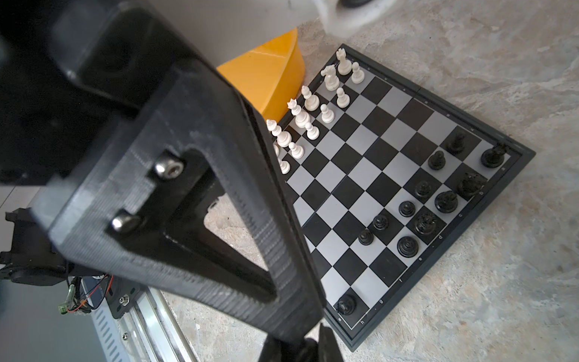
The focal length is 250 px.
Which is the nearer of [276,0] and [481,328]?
[276,0]

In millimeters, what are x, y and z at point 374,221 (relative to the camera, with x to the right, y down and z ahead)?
(91, 41, 261)

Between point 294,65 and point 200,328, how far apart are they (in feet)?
1.165

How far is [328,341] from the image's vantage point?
0.080 m

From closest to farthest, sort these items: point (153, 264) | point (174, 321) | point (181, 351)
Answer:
point (153, 264) → point (181, 351) → point (174, 321)

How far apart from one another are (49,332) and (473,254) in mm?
690

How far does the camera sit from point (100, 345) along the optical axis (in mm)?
402

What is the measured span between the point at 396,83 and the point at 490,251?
199mm

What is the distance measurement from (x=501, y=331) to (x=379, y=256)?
0.400ft

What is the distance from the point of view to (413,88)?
11.39 inches

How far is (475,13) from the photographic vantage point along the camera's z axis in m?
0.309

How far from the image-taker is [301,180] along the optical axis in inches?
12.46

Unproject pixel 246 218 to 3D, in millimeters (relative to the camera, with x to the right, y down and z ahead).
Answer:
(-12, 10, 71)

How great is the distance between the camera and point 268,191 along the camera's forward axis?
0.073m

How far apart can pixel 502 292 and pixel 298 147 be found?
25.5cm

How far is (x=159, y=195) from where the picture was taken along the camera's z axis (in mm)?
75

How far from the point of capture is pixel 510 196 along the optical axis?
0.786 ft

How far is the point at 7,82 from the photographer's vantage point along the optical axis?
0.056 m

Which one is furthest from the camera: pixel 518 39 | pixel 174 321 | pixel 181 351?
pixel 174 321

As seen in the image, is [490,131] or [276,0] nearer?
[276,0]

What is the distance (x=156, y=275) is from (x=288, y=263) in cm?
3.9

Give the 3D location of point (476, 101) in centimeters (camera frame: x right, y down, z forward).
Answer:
(21.0, -8.2, 27.9)

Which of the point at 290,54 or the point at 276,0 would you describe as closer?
the point at 276,0
